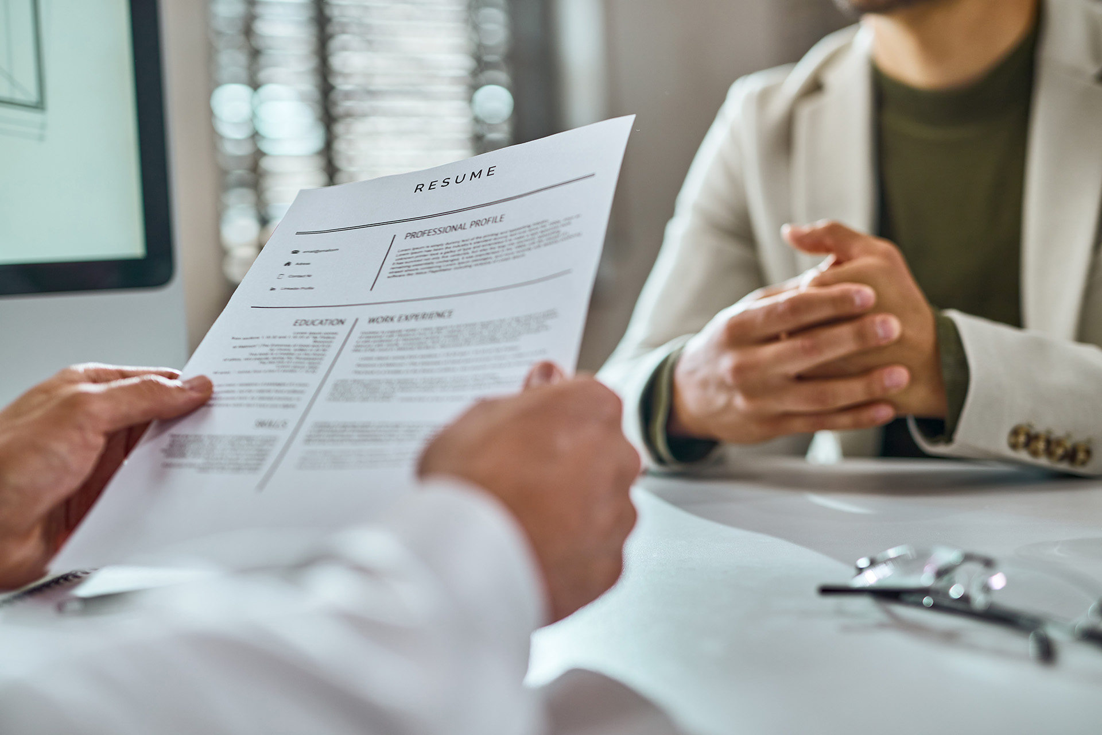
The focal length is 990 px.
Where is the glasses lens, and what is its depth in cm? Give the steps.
Position in the image: (907, 568)
Edges: (853, 577), (964, 557)
Apparent span = √((964 - 853)² + (577 - 557)²) = 113 px
Physical span ≈ 5.4 cm
Distance from the camera = focal length × physical span / apparent span = 990 × 5.4 / 113 = 47.3 cm
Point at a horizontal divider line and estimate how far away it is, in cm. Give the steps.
Position in the image: (432, 299)
Edges: (249, 308), (573, 270)
Apparent span = √((573 - 249)² + (308 - 270)²) = 326 px
Physical span ≈ 16.5 cm
Distance from the camera = focal length × physical span / apparent span = 990 × 16.5 / 326 = 50.1 cm
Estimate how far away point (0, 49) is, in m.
0.73
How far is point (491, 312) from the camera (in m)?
0.47
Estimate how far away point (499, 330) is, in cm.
46.2
